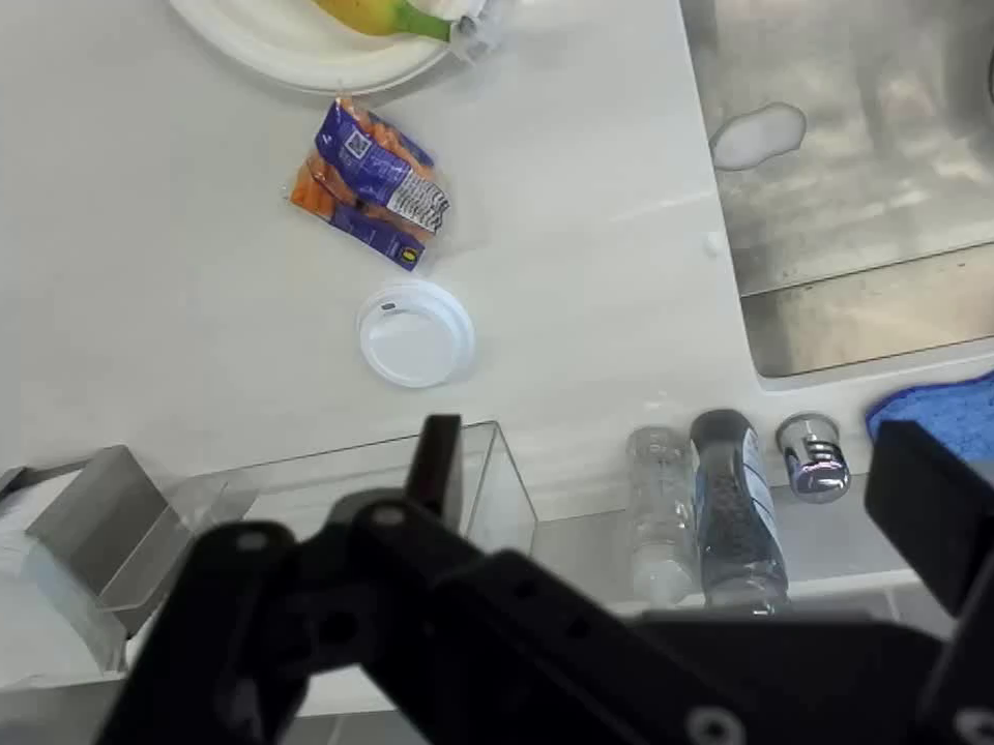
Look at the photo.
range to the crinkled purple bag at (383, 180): 0.474m
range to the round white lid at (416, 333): 0.563m
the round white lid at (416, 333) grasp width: 0.088m
